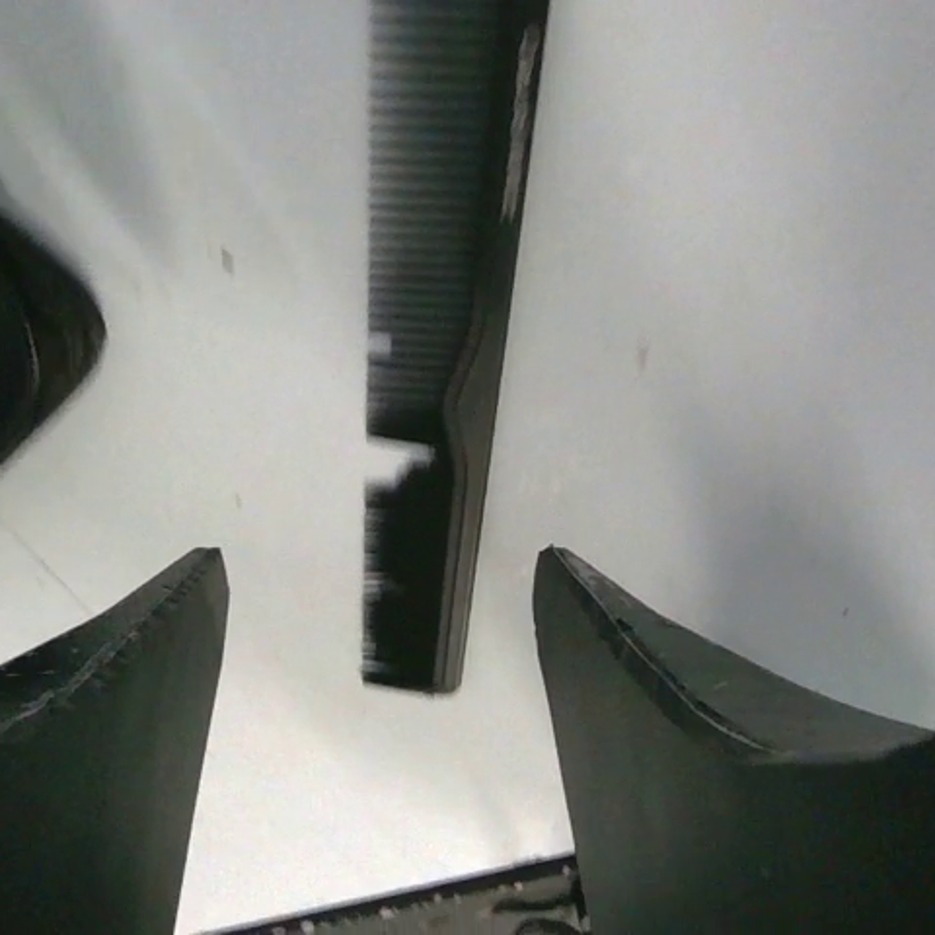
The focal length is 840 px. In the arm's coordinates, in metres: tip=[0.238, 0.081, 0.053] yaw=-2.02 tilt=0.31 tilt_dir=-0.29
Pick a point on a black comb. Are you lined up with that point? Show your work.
Black comb: at (452, 47)
Spot straight below the gripper: (391, 438)
Gap right in the image ≈ 0.010 m
Gap up in the image ≈ 0.079 m
Image right, in the arm's axes = (cos(yaw), sin(yaw)) = (cos(-2.02), sin(-2.02)) = (-0.434, -0.901)
Image up, in the arm's axes = (-sin(yaw), cos(yaw)) = (0.901, -0.434)
Move = gap right × image right + gap up × image up = 0.010 × (-0.434, -0.901) + 0.079 × (0.901, -0.434) = (0.067, -0.043) m
New position = tip + move = (0.238, 0.081) + (0.067, -0.043) = (0.305, 0.038) m
Length of the move = √(0.067² + (-0.043)²) = 0.080 m
Lined up (within 0.02 m)? 0.080 ≥ 0.02, so no
